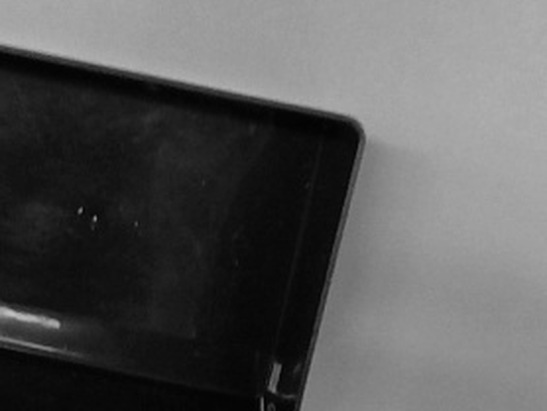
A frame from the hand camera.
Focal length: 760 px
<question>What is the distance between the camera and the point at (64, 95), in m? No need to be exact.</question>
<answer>Its depth is about 0.53m.</answer>
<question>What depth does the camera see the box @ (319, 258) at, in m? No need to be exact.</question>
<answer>The box @ (319, 258) sits about 0.51m away.</answer>
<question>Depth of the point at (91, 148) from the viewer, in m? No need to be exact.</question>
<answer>0.54m.</answer>
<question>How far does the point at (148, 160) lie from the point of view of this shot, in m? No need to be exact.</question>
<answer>That's 0.54m.</answer>
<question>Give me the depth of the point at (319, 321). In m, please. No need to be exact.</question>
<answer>The camera is 0.49m from the point at (319, 321).</answer>
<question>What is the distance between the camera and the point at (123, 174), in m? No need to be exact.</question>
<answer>It's about 0.54m away.</answer>
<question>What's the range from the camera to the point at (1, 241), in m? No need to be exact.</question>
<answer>Estimated at 0.55m.</answer>
